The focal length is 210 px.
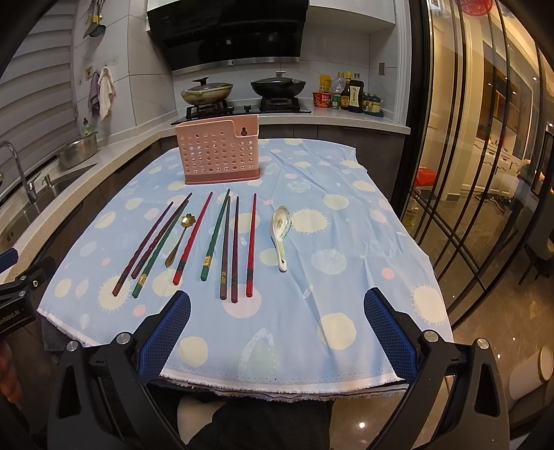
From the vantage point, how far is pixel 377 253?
11.61 inches

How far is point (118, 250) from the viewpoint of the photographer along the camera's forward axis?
0.986 ft

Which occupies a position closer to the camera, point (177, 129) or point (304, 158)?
point (177, 129)

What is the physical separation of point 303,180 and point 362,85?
3.450 feet

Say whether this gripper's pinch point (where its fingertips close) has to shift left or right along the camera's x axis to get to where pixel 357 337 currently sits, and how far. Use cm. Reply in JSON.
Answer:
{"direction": "right", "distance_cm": 8.4}

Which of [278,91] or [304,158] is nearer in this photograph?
[304,158]

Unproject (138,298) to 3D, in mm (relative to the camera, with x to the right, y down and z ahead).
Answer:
(-186, 87, 232)

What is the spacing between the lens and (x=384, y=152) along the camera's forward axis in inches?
39.95

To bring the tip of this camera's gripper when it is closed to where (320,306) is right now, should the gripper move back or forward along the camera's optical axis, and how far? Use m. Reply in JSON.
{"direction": "forward", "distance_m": 0.104}

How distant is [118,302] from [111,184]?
583mm

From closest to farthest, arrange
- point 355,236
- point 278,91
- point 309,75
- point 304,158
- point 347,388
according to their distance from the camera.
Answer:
point 347,388
point 355,236
point 304,158
point 278,91
point 309,75

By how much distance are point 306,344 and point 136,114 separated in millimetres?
1234

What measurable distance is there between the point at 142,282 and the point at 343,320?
26.4 centimetres

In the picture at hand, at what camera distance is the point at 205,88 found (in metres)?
0.939

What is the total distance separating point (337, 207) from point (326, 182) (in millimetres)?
103

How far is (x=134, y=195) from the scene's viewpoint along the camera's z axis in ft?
1.472

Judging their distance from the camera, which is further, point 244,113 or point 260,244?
point 244,113

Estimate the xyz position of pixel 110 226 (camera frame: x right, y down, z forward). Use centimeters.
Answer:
(-35.5, -1.2, 35.4)

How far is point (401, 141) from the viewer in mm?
967

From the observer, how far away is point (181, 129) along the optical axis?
39.2 centimetres

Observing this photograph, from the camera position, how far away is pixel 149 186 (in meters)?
0.479

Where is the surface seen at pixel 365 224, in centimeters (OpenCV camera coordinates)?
(15.0, -1.4, 35.1)

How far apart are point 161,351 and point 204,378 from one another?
0.131 m

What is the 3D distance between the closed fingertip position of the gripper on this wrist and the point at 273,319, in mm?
109

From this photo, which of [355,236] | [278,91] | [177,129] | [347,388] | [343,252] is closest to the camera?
[347,388]

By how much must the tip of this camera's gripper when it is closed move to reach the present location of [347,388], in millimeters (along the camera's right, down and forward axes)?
(65, 113, 29)

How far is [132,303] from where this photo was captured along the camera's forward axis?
225 millimetres
